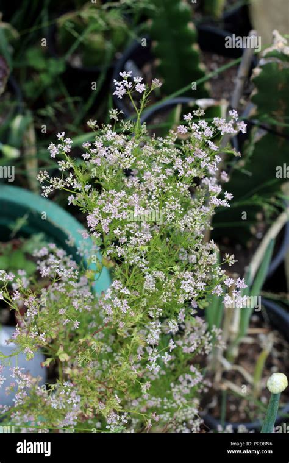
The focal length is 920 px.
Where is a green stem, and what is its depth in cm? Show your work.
Location: (271, 413)
Opposite edges: (266, 432), (279, 392)
Size in pixels = √((279 − 266)² + (432 − 392)²) = 42 px
Real size ≈ 6.0 cm
Depth = focal length × real size / size in pixels = 920 × 6.0 / 42 = 131.4 cm
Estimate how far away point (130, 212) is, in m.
1.309
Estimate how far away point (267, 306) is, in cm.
191.5
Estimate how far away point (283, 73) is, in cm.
161.0
